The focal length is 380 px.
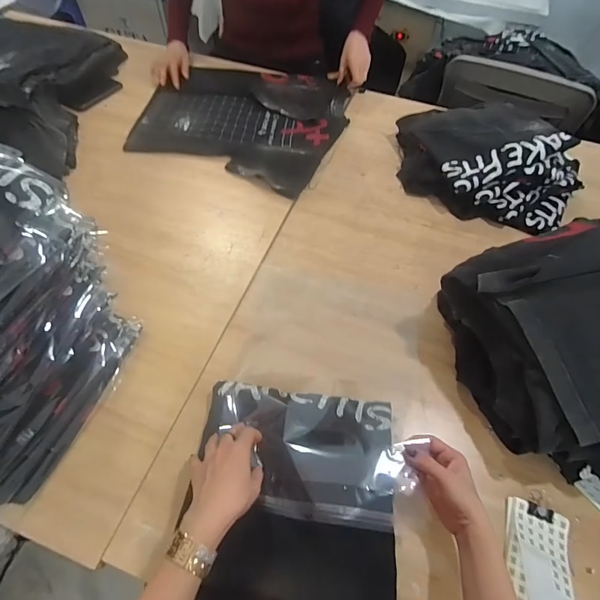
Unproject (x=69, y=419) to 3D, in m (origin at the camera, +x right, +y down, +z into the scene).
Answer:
(-0.340, 0.176, 0.560)

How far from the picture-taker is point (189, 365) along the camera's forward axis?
0.629 m

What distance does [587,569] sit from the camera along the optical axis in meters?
0.485

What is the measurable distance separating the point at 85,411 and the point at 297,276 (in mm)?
413

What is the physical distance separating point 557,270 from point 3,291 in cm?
68.0

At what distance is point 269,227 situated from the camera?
797 mm

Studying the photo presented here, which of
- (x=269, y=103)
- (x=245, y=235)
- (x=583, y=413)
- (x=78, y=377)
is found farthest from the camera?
(x=269, y=103)

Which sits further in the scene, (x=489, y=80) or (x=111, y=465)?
(x=489, y=80)

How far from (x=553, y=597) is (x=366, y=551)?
0.708ft

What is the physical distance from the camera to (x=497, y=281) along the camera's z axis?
51.4 cm

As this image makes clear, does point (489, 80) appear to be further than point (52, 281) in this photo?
Yes

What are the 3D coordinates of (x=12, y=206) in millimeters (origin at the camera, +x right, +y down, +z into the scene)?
(-315, -103, 418)

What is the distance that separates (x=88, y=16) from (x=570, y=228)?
2.481 meters

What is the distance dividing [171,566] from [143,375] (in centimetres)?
30.4

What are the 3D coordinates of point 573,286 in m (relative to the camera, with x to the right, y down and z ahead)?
(0.350, -0.017, 0.487)

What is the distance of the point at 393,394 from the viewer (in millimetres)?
611

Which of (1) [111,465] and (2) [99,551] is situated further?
(1) [111,465]

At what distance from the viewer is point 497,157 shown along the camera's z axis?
77.5 cm

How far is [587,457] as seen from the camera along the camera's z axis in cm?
48.2

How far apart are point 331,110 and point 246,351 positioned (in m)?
0.710

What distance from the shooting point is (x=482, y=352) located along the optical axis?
1.819 ft

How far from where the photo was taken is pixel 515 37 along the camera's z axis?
1.053m

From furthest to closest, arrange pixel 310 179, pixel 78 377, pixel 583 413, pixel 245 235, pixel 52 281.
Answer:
pixel 310 179
pixel 245 235
pixel 78 377
pixel 52 281
pixel 583 413
